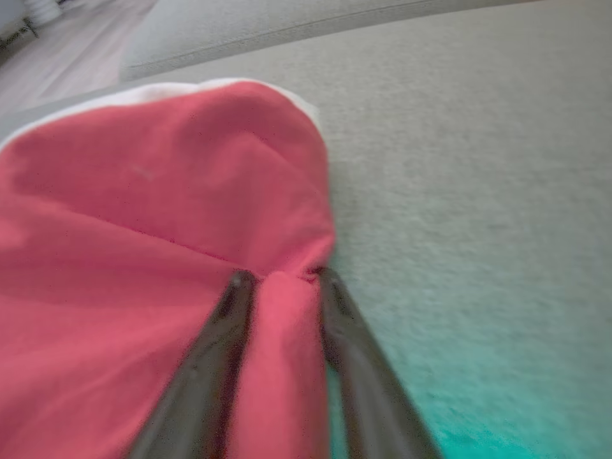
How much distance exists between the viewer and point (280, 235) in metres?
0.124

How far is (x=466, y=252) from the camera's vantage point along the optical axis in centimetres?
11.9

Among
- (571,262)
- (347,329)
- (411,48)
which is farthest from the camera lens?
(411,48)

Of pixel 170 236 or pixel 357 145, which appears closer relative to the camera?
pixel 170 236

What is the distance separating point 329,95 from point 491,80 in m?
0.087

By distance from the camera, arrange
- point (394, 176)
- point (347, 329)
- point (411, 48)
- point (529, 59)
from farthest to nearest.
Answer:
1. point (411, 48)
2. point (529, 59)
3. point (394, 176)
4. point (347, 329)

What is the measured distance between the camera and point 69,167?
0.385 ft

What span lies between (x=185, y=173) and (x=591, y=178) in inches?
6.28

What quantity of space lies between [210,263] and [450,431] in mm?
96

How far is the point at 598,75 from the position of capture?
0.174 m

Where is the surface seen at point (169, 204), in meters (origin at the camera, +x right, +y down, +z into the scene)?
(-0.054, -0.010, 0.122)

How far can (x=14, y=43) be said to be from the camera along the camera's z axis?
7.415ft

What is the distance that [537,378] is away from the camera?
9.2 cm

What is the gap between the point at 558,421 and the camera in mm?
85

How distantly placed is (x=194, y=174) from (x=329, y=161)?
0.067 meters

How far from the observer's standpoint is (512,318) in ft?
0.339

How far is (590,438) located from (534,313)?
0.117 ft

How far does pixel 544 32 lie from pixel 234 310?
0.256 meters

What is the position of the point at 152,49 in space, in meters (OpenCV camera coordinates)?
(-0.208, -0.243, 0.424)

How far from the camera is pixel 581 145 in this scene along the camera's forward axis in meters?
0.144

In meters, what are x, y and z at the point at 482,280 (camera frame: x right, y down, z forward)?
(0.061, 0.018, 0.112)

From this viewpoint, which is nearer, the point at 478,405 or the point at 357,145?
the point at 478,405

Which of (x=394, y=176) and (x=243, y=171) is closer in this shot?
(x=243, y=171)
